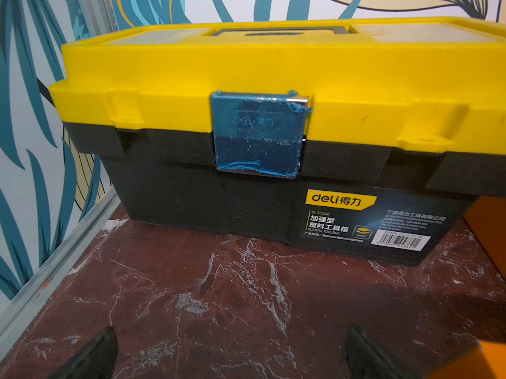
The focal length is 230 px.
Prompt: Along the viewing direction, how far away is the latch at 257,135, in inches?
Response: 6.4 in.

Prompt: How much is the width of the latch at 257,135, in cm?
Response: 6.4 cm.

